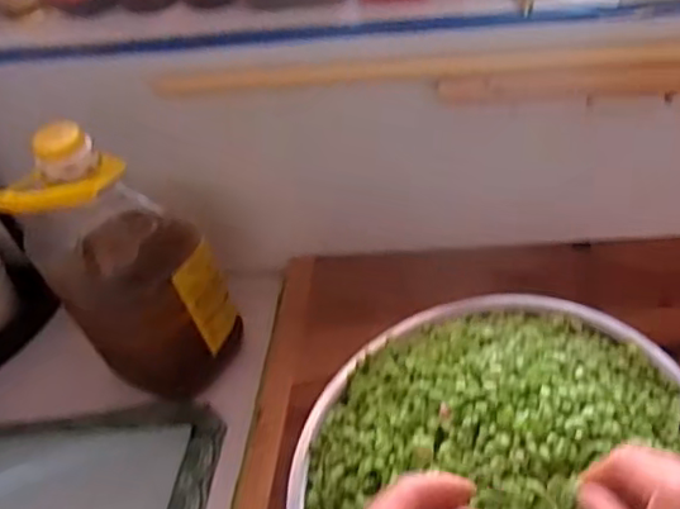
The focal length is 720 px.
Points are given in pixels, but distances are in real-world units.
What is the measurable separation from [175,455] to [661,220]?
22.03 inches

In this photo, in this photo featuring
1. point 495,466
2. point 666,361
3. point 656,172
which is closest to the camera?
point 495,466

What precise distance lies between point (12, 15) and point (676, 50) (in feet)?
2.215

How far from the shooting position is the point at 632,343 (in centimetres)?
61.0

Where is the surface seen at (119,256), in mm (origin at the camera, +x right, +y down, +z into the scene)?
(-197, 1, 715)

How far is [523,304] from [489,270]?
0.175 meters

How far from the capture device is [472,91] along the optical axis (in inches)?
27.33

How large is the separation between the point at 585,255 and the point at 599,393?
0.345 meters

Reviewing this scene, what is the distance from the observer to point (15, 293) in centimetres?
94.7

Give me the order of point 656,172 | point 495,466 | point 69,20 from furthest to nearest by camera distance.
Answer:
point 69,20
point 656,172
point 495,466

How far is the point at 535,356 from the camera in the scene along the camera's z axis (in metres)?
0.537

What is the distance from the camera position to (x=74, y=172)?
67.6 cm

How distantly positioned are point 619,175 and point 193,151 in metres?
0.470

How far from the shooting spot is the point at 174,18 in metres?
0.766

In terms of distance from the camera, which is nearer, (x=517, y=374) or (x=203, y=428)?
(x=517, y=374)

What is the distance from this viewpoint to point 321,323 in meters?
0.841

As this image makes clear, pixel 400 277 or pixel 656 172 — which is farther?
pixel 400 277

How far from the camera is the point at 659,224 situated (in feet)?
2.372

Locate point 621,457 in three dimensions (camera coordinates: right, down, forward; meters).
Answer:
(0.150, 0.109, 0.364)

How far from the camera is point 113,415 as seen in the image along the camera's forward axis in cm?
85.5

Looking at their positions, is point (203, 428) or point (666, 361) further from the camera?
point (203, 428)

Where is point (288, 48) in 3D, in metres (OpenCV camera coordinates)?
(-0.049, -0.210, 0.753)

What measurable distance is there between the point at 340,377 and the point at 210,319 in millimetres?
200
